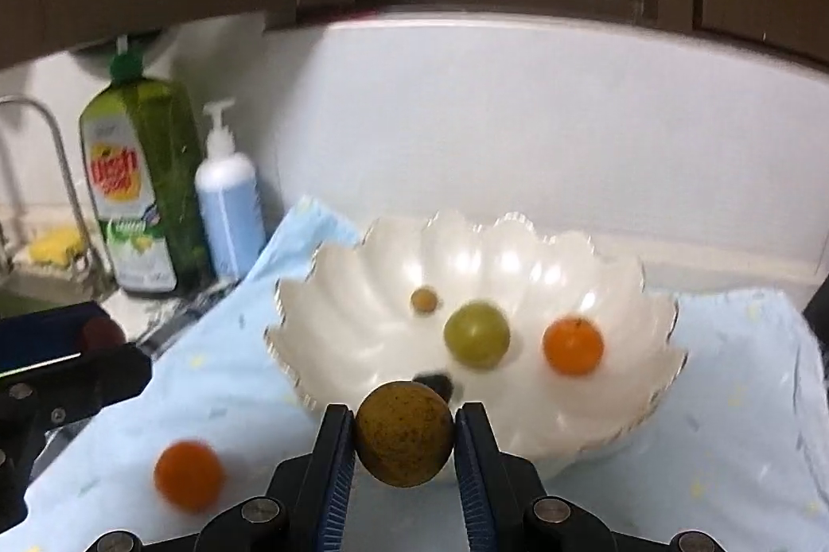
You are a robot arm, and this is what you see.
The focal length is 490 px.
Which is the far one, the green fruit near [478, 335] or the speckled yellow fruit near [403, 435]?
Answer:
the green fruit
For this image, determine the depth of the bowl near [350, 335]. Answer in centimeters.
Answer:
38.6 centimeters
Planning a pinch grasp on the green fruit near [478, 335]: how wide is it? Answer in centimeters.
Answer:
4.7 centimeters
